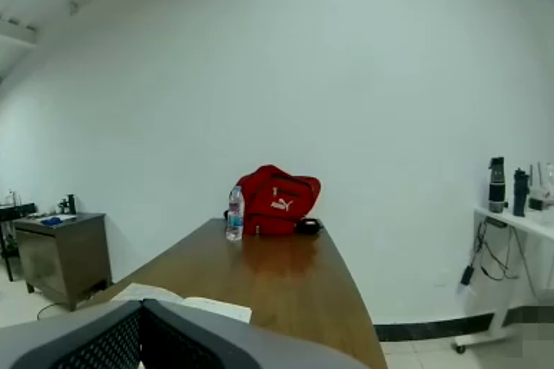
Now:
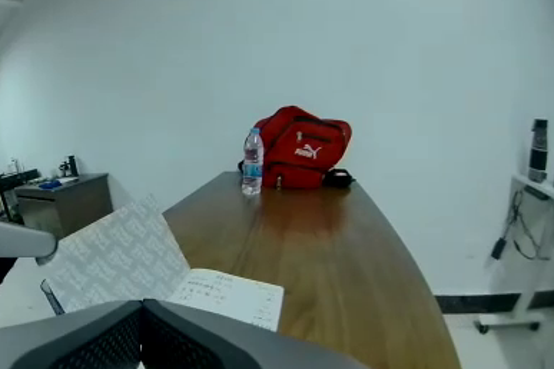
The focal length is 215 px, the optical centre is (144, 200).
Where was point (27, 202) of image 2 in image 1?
[26, 235]
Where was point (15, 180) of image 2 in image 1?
[12, 212]
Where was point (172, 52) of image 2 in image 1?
[170, 111]
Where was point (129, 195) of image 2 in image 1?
[125, 236]
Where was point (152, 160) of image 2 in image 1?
[147, 205]
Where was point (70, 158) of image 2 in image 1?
[70, 196]
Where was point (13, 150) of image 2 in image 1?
[12, 183]
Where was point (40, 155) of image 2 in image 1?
[39, 190]
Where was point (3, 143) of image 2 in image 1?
[3, 174]
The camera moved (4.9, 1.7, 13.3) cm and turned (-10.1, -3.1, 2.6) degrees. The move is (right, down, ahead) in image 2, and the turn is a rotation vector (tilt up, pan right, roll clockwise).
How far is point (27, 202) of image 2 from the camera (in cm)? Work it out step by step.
In image 1: (26, 235)
Lens distortion: too large to triangulate
Depth ≈ 164.2 cm
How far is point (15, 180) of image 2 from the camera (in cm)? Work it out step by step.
In image 1: (12, 212)
Lens distortion: too large to triangulate
Depth ≈ 218.9 cm
